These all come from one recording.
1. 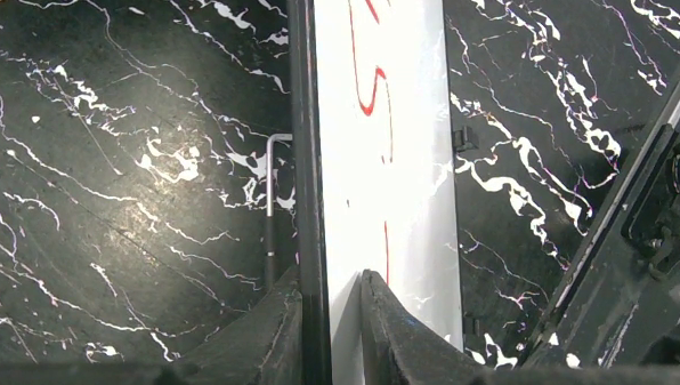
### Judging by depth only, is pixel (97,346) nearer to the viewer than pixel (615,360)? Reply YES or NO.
YES

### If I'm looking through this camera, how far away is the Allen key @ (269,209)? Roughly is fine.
36 centimetres

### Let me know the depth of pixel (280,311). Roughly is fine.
10 centimetres

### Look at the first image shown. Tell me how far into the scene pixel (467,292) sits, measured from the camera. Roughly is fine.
41 centimetres

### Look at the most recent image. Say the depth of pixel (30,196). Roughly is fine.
32 centimetres

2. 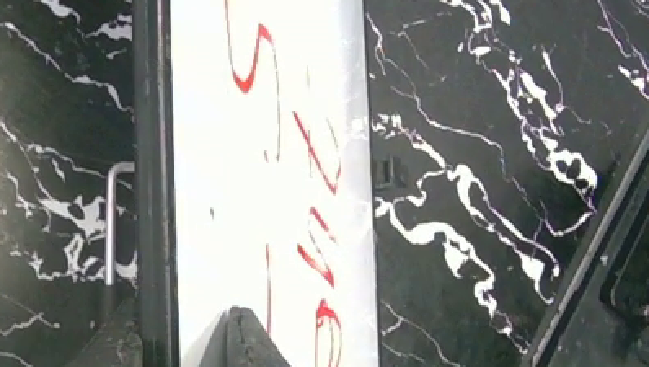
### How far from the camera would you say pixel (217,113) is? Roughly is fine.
15 centimetres

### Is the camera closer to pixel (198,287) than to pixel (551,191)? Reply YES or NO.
YES

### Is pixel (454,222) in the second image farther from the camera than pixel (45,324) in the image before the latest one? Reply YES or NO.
YES

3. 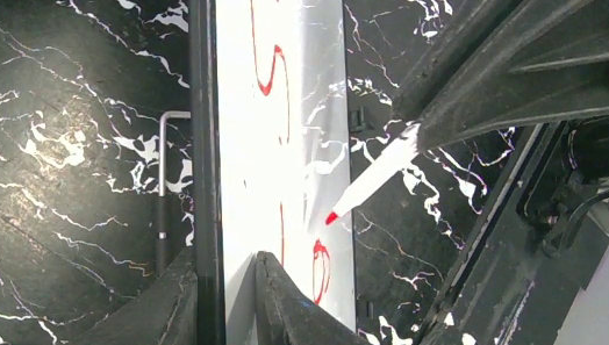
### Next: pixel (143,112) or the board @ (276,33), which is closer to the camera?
the board @ (276,33)

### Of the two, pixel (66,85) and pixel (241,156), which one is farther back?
pixel (66,85)

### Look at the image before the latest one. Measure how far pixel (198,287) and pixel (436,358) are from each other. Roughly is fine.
34 centimetres

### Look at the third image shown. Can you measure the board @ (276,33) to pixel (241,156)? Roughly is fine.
7 centimetres

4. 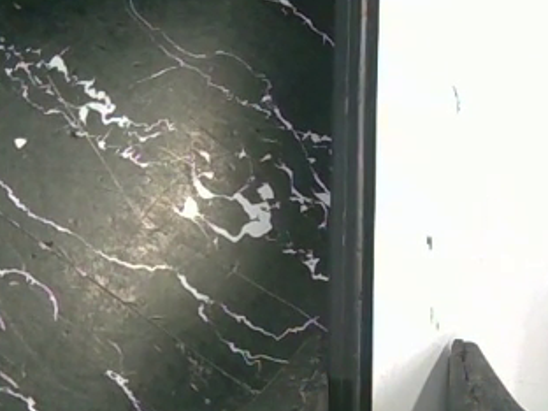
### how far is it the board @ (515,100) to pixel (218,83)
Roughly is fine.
20 centimetres

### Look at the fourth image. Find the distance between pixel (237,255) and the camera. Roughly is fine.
34 centimetres

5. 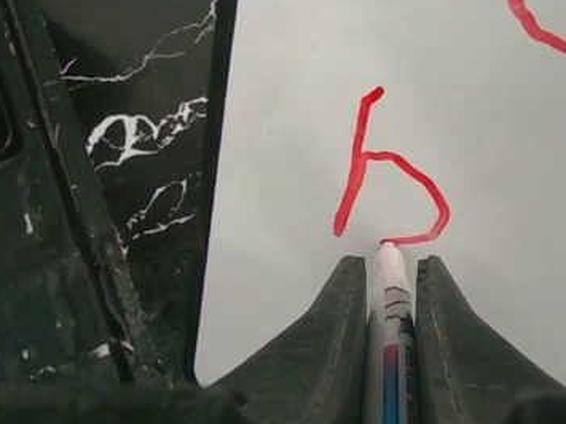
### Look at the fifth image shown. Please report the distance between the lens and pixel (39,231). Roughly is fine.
37 centimetres

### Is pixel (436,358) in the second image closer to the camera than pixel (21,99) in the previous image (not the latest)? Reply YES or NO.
NO

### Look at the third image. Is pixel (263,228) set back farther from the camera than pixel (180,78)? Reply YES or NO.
NO

